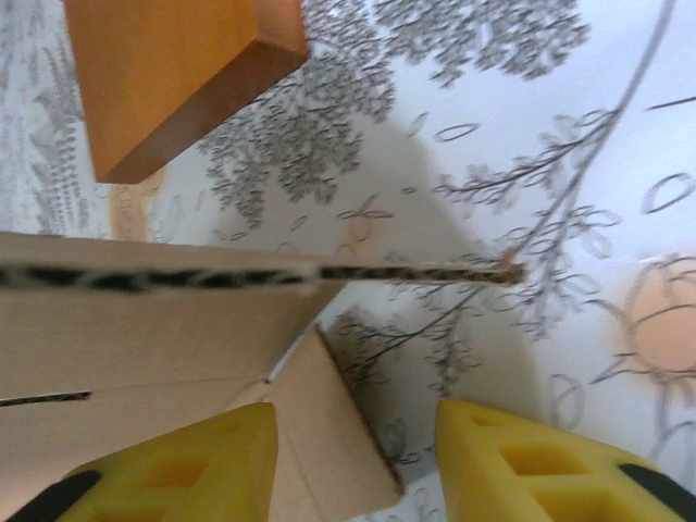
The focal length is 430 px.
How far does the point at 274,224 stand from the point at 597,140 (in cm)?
8.8

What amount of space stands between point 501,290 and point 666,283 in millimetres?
27

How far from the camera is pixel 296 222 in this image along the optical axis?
4.85 inches

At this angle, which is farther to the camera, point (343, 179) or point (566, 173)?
point (343, 179)

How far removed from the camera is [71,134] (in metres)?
0.244

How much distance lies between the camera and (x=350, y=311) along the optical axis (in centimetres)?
11.3

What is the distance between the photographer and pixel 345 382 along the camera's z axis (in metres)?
0.116

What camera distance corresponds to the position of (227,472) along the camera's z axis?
0.064 meters

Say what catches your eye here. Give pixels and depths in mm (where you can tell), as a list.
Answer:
- orange-brown packet (186, 75): 121 mm
- table (567, 143): 74 mm
- paper box (143, 347)

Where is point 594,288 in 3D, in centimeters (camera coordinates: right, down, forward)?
(4.2, 0.5, 7.4)

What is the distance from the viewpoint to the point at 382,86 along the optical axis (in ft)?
0.323

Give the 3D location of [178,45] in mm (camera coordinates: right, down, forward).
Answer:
(-50, -62, 122)

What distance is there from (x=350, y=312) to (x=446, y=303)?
2.9cm

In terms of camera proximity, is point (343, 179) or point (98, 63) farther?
point (98, 63)

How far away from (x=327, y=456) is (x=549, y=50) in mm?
113

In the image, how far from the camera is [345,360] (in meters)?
0.116

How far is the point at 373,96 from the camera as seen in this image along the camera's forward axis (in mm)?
100

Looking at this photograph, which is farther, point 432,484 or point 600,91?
point 432,484
